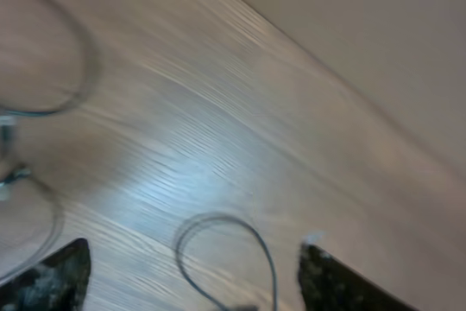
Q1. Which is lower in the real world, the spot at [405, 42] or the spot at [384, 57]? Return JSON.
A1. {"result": "spot at [384, 57]"}

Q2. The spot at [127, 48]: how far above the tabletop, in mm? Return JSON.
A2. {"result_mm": 0}

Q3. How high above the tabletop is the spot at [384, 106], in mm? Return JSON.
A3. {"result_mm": 19}

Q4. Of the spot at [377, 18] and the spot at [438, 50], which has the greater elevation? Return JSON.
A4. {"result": "spot at [438, 50]"}

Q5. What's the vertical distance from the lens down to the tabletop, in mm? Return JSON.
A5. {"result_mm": 392}

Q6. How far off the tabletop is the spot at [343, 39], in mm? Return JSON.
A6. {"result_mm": 66}

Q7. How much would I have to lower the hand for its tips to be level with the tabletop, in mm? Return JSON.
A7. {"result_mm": 301}

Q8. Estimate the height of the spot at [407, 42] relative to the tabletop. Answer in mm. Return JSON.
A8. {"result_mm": 129}

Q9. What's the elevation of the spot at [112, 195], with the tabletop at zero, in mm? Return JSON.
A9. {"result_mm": 0}

